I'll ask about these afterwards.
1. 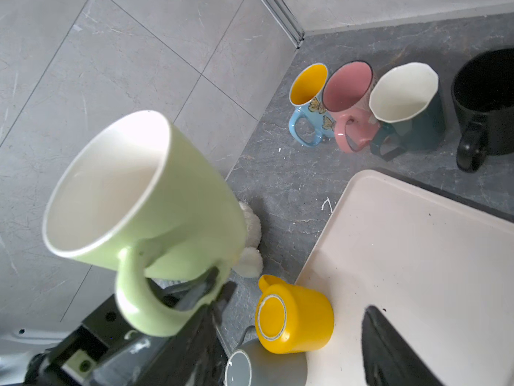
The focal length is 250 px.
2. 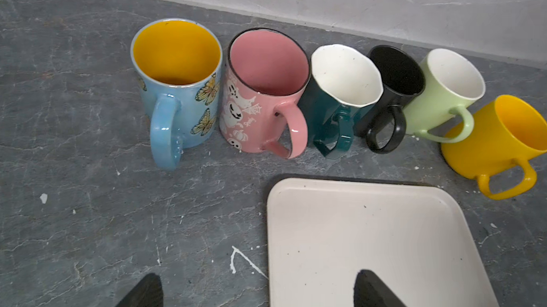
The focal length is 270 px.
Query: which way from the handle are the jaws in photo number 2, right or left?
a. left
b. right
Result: b
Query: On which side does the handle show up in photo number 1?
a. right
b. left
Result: a
